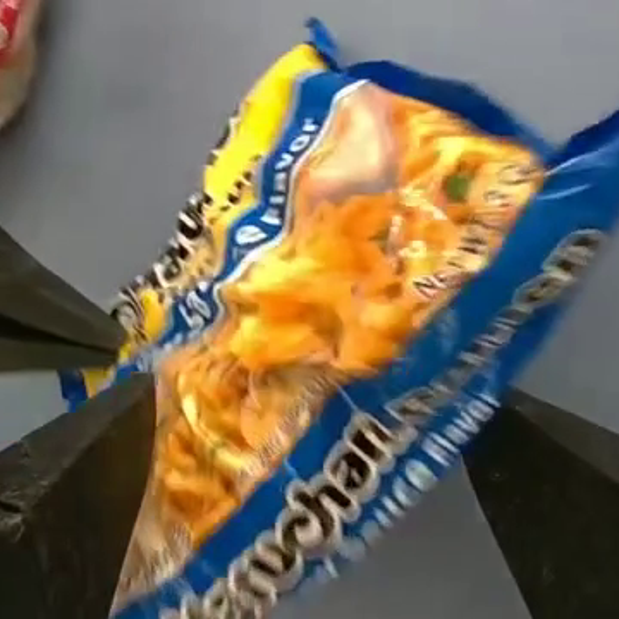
My fingers reach the packet @ (339, 312) once I move 0.2 cm to the right, 2.2 cm up and 0.8 cm back.
